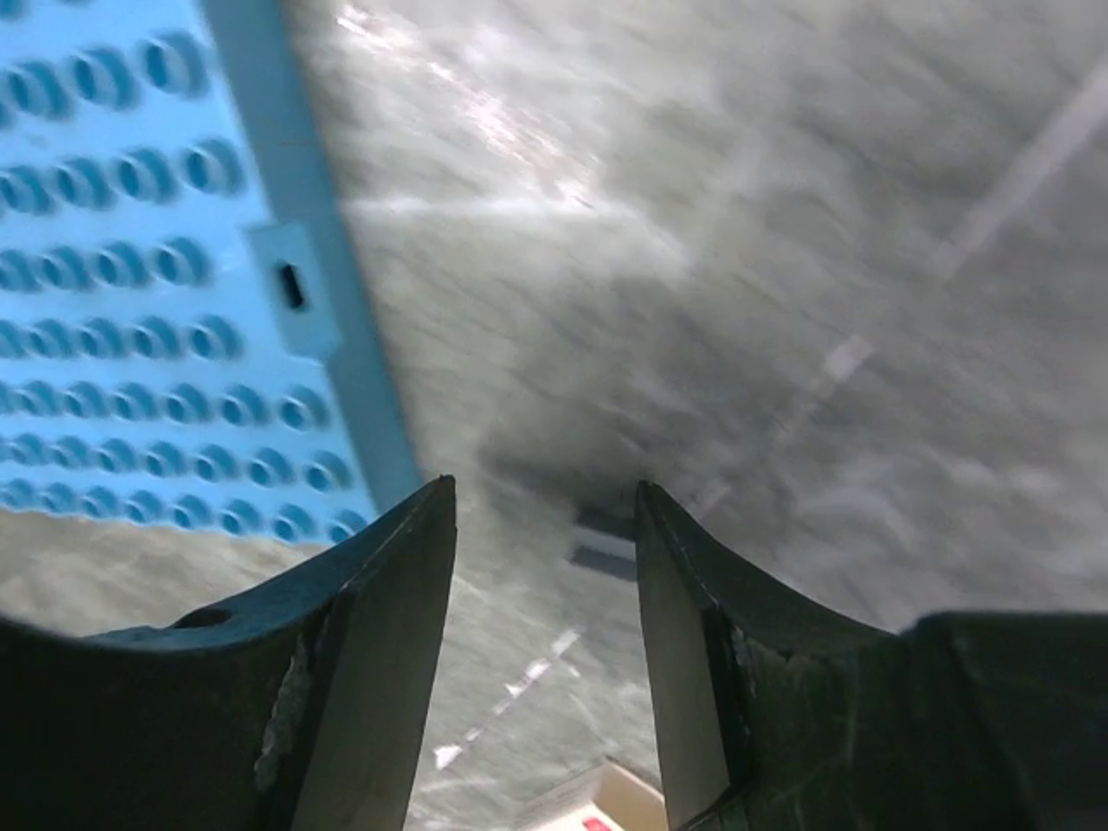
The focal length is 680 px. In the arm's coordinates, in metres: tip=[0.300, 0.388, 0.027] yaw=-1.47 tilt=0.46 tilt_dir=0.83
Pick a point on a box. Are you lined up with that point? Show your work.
Box: at (606, 797)
Going straight down, the gripper lands at: (553, 477)
Error right in the picture ≈ 0.018 m
Error up in the picture ≈ -0.105 m
Picture right, in the arm's axes = (cos(yaw), sin(yaw)) = (cos(-1.47), sin(-1.47)) = (0.101, -0.995)
Picture up, in the arm's axes = (-sin(yaw), cos(yaw)) = (0.995, 0.101)
Move = error right × picture right + error up × picture up = 0.018 × (0.101, -0.995) + (-0.105) × (0.995, 0.101) = (-0.103, -0.029) m
Target = tip + move = (0.300, 0.388) + (-0.103, -0.029) = (0.197, 0.359) m
Length of the move = √((-0.103)² + (-0.029)²) = 0.107 m
Lined up (within 0.02 m)? 0.107 ≥ 0.02, so no
